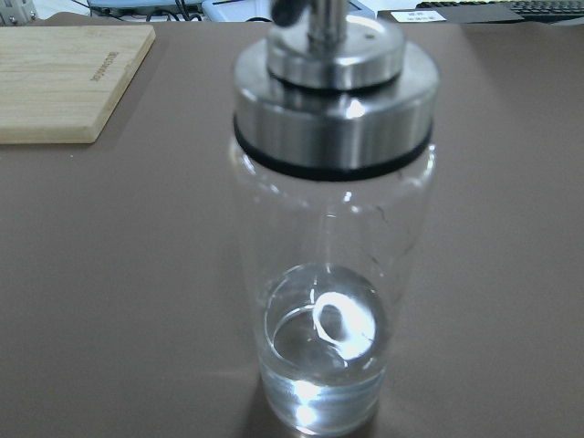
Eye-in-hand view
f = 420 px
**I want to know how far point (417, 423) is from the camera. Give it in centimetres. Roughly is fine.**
Maybe 20 centimetres.

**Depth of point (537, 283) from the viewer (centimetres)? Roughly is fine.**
It's 26 centimetres away.

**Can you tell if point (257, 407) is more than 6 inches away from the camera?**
yes

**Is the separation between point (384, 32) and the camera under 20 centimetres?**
yes

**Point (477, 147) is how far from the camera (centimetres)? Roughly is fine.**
The depth is 36 centimetres.

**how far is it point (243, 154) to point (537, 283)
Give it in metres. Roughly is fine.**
I get 0.23 metres.

